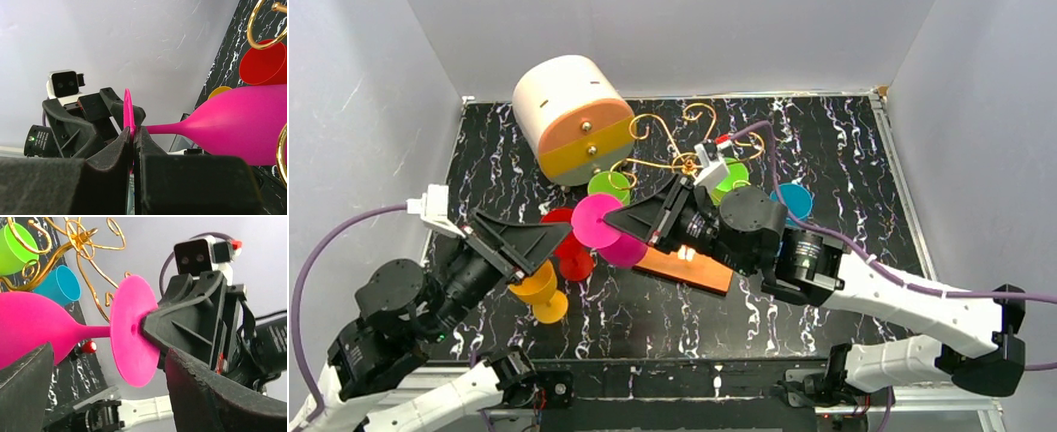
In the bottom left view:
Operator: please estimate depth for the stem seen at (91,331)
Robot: Somewhere near 19.7 cm.
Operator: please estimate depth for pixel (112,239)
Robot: Somewhere near 93.3 cm.
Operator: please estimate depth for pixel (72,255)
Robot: Somewhere near 98.4 cm.
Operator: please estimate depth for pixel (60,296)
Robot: Somewhere near 55.8 cm.
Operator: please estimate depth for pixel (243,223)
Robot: Somewhere near 78.6 cm.
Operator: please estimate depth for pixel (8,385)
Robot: Somewhere near 8.7 cm.
